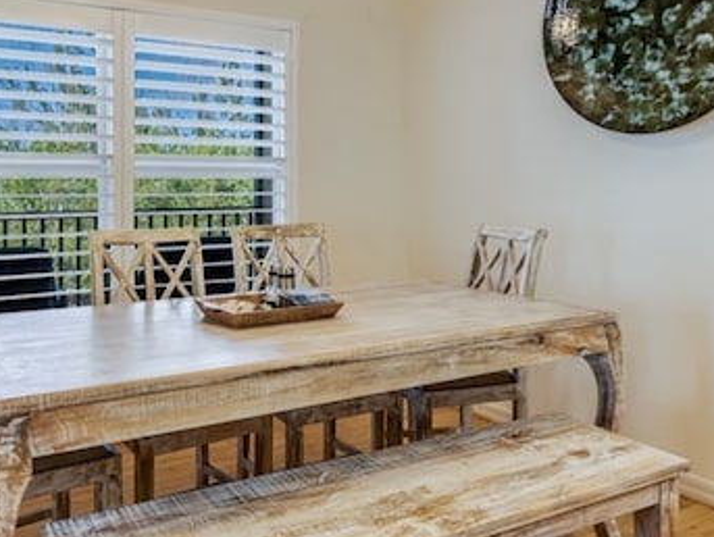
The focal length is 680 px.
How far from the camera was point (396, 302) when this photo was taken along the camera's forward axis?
241cm

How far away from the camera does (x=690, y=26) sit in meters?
2.73

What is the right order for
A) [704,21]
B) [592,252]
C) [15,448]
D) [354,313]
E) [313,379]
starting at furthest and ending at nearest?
1. [592,252]
2. [704,21]
3. [354,313]
4. [313,379]
5. [15,448]

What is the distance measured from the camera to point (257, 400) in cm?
159

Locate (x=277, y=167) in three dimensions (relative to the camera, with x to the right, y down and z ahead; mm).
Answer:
(-441, -555, 3626)

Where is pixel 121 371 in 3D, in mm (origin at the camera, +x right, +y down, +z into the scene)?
(-529, 230, 1474)

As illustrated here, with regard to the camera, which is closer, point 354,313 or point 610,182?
point 354,313

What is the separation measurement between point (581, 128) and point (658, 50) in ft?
1.59

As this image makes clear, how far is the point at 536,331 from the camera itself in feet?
6.98

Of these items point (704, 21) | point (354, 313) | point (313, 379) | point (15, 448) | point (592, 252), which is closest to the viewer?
point (15, 448)

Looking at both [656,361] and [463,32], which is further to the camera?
[463,32]

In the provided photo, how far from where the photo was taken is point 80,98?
9.42 feet

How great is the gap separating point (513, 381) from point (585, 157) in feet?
3.93

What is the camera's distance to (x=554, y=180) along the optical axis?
336 cm

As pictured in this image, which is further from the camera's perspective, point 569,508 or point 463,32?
point 463,32

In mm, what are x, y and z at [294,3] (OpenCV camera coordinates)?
(-345, -1451, 3565)

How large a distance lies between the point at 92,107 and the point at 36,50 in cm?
35

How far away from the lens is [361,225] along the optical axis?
3.98 meters

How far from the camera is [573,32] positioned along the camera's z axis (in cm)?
311

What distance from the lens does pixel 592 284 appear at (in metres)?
3.26

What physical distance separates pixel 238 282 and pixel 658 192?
1.77m

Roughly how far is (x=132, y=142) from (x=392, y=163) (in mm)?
1630

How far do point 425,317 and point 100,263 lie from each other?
120 cm
